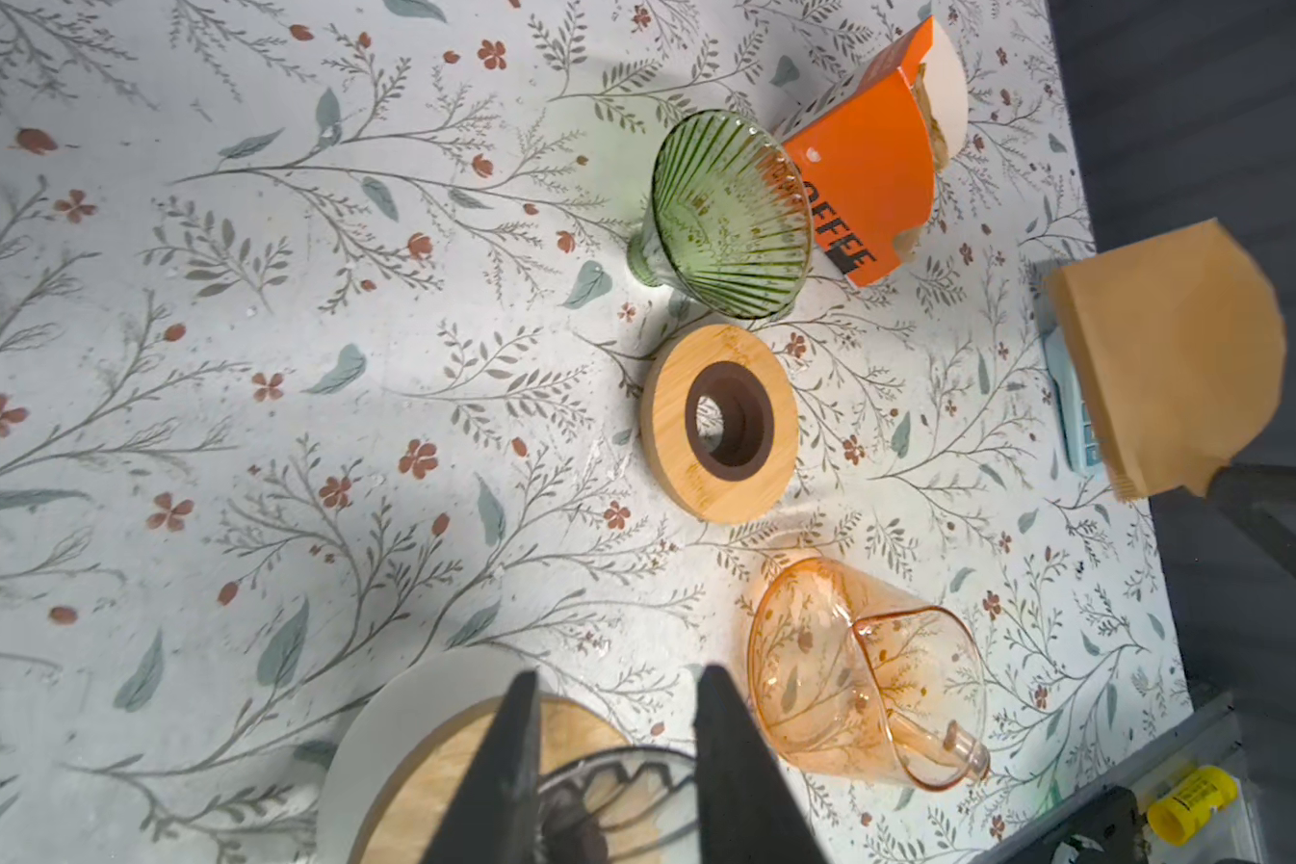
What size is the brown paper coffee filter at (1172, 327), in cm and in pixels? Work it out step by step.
Real span ~ 9.1 cm
Opposite edges: (1145, 241), (1219, 469)
Span in the image = sqrt((1219 - 1145)**2 + (469 - 241)**2) = 240 px
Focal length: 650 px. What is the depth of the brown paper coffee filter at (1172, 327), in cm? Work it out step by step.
Distance from the camera = focal length * real span / span in the image = 650 * 9.1 / 240 = 24.6 cm
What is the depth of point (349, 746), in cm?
24.0
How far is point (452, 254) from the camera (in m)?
0.32
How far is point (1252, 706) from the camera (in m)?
0.59
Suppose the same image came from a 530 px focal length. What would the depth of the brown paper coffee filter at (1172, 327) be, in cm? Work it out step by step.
Distance from the camera = focal length * real span / span in the image = 530 * 9.1 / 240 = 20.1 cm
